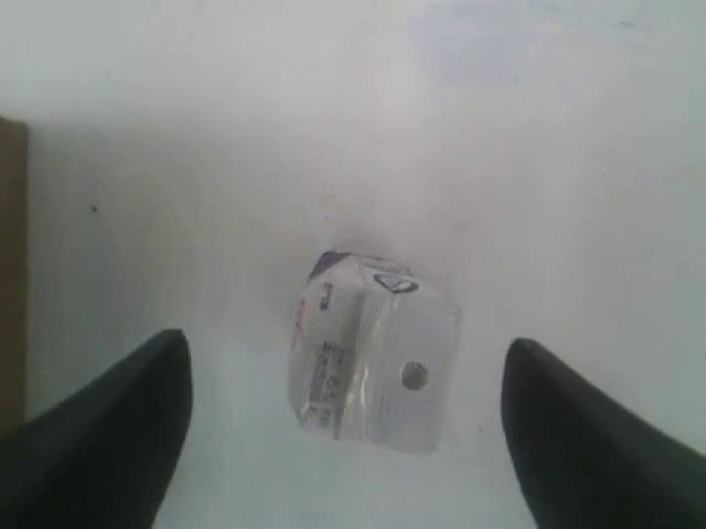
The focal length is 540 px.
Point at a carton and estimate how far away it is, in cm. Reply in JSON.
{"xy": [374, 353], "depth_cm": 15.1}
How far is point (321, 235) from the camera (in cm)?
26.0
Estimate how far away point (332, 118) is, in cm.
26.1
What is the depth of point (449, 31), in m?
0.264
